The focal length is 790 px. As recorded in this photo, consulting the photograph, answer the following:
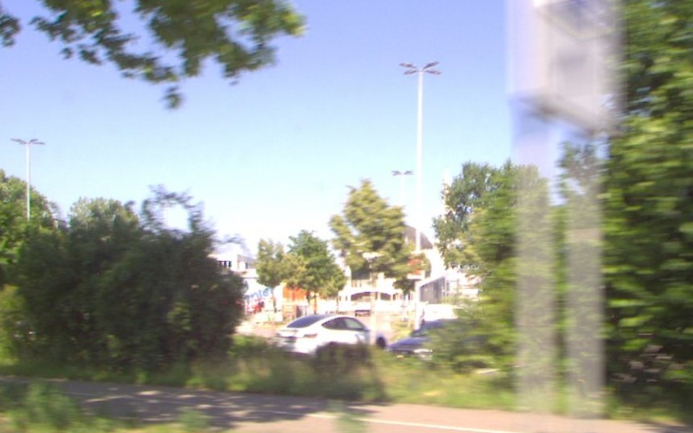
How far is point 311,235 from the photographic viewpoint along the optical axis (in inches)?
2821

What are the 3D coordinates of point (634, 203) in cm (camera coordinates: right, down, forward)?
(427, -18, 1157)

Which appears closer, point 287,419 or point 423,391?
point 287,419

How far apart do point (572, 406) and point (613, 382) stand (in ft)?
7.05

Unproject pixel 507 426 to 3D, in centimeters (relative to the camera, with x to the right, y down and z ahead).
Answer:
(203, 254, 958)

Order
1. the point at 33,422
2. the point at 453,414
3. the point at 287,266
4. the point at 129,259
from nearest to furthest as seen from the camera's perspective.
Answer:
the point at 33,422
the point at 453,414
the point at 129,259
the point at 287,266

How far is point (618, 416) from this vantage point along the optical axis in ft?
33.6

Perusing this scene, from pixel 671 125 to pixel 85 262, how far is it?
1448 cm

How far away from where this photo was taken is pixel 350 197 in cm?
2485

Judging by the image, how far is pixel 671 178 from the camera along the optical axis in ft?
33.5

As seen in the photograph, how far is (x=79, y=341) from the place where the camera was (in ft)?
65.1

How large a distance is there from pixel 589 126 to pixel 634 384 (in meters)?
8.34

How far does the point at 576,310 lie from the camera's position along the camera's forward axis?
12.5m

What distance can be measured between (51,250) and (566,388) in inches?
513

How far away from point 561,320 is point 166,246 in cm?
908

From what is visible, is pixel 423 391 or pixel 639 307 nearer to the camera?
pixel 639 307

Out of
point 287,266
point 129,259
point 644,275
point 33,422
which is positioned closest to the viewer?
point 33,422

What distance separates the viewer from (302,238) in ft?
236

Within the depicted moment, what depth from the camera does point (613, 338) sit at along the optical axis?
10.9m

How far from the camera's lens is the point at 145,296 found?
57.6 feet

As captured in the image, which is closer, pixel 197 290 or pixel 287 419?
pixel 287 419

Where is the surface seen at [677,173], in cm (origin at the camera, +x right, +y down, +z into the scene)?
(445, -55, 1048)

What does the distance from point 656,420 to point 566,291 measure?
241cm
